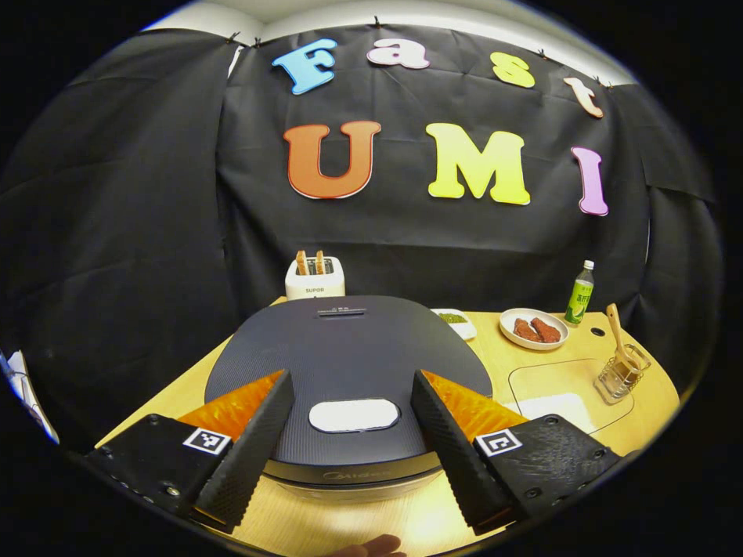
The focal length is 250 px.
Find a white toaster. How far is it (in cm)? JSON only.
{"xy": [315, 280], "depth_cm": 48.9}
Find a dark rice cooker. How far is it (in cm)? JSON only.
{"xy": [349, 345], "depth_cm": 20.1}
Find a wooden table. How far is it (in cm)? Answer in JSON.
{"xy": [568, 353], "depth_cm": 40.0}
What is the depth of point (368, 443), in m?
0.105
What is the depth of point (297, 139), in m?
0.659
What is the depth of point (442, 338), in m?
0.207
